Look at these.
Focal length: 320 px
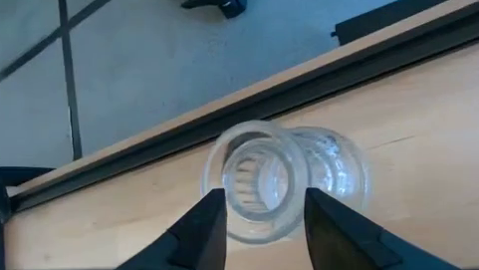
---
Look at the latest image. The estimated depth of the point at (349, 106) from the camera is 25.4cm.
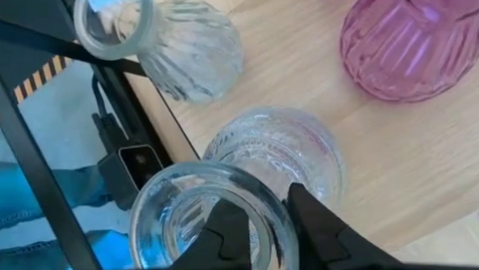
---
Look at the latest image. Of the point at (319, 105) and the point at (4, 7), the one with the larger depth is the point at (4, 7).
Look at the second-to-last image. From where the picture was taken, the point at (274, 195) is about 12.9cm away.
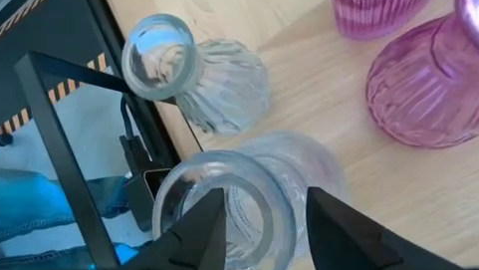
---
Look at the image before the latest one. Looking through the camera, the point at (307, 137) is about 14.2cm away.
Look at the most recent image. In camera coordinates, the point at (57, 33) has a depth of 150.5cm.
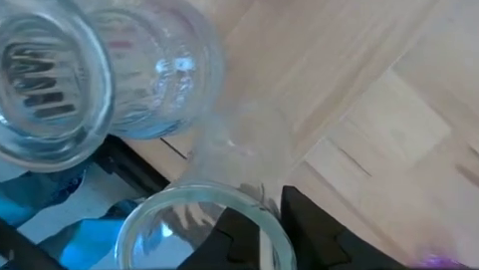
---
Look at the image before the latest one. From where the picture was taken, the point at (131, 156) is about 28.4cm away.
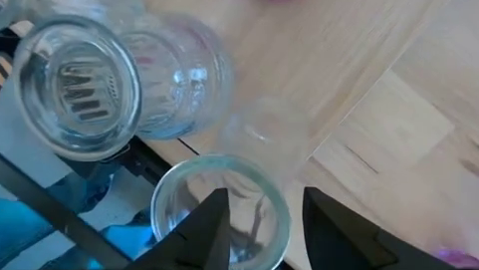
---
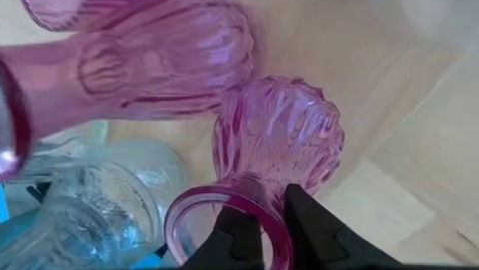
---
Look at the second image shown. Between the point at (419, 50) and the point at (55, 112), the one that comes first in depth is the point at (419, 50).
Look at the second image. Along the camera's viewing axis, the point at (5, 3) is 149.3cm out.
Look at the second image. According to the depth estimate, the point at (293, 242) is 8.2cm from the camera.
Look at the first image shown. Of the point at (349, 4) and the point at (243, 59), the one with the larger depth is the point at (243, 59).
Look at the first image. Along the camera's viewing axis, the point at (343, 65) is 24.7cm out.
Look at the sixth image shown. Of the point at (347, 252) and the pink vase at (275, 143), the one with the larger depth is the pink vase at (275, 143).
